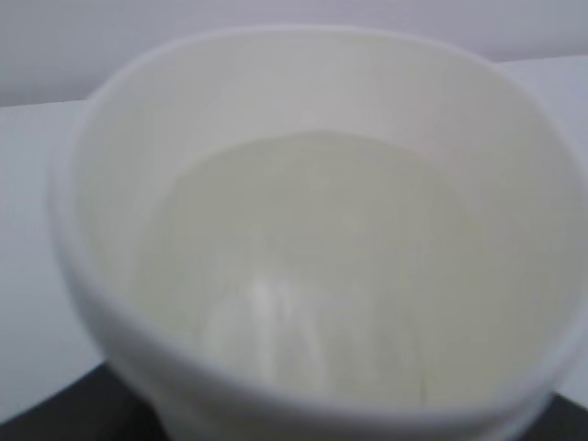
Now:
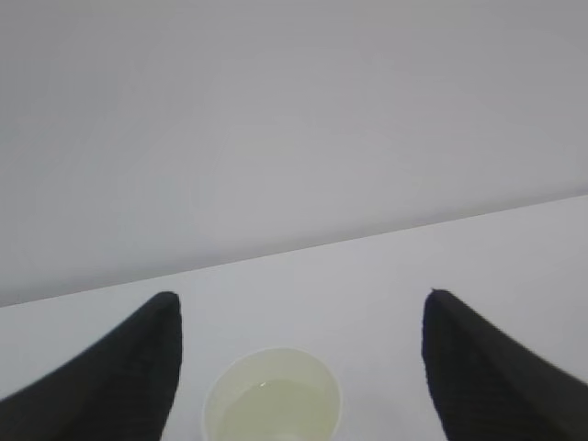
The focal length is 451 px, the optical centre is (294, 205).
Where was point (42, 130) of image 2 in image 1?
out of view
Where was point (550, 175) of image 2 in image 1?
out of view
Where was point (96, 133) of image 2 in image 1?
out of view
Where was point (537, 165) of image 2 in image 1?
out of view
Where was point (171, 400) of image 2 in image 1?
on the gripper
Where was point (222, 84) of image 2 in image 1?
out of view
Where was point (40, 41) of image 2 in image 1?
out of view
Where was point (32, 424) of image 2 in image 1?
on the gripper
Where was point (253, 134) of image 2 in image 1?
out of view
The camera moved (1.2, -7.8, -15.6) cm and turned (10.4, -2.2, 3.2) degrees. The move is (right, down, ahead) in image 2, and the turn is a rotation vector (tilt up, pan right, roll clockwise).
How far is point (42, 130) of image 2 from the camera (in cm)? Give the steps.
In image 1: out of view, so can't triangulate
Depth: about 39.1 cm
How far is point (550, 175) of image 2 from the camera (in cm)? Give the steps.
In image 1: out of view, so can't triangulate
Depth: about 56.6 cm
